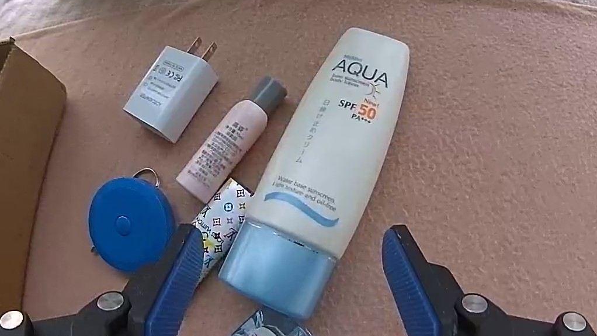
Operator: Which way would a fan aimed from the white charger plug at the white AQUA sunscreen tube at (324, 153) push the air, right or left as seen by the camera?
Robot: Right
Operator: Is it wrong to say that the blue tape measure sits right of the patterned packet at (223, 220) from the camera's point of view?
Robot: Yes
Operator: If you reflected this image in a mirror held along its side edge, would the reflection show the white charger plug to the left or right of the white AQUA sunscreen tube at (324, 153)?
Robot: Right
Operator: Panning which way, left or right, would be a mistake if you want the blue tape measure centred in the shot?
Robot: Right
